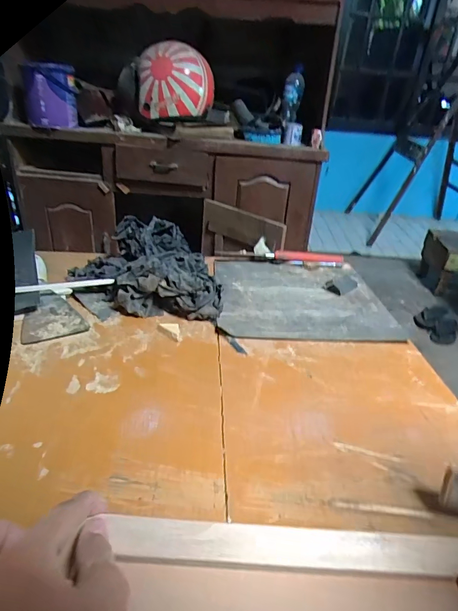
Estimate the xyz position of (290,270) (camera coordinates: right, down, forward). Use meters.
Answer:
(0.102, -0.058, 0.656)

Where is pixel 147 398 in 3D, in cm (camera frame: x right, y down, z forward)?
(-7.8, 8.9, 37.6)

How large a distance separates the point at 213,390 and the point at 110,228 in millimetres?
1050

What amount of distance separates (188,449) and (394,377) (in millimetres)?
245

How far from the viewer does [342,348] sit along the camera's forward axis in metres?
0.48

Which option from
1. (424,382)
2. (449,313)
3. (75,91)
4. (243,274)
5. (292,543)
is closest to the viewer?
(292,543)

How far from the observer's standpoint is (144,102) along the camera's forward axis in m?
1.17

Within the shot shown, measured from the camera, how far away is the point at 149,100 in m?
1.17

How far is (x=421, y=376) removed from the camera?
17.35 inches

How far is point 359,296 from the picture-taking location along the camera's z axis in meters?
0.59

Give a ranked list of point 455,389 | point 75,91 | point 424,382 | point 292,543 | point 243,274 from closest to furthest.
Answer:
point 292,543 → point 424,382 → point 243,274 → point 75,91 → point 455,389

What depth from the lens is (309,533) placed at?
0.26 meters

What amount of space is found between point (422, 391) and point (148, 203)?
1068 millimetres

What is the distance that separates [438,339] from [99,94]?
6.183ft

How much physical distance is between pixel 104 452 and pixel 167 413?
6.6 centimetres

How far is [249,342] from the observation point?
47.1cm

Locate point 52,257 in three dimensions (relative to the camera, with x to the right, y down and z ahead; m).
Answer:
(-0.283, -0.077, 0.632)

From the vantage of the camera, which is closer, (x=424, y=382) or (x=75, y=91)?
(x=424, y=382)

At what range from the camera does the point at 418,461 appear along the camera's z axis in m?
0.34

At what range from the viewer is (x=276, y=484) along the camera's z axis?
309 mm

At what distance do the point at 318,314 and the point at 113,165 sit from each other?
36.20 inches

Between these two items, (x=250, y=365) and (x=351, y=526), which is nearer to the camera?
(x=351, y=526)

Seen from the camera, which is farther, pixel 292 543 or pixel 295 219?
pixel 295 219
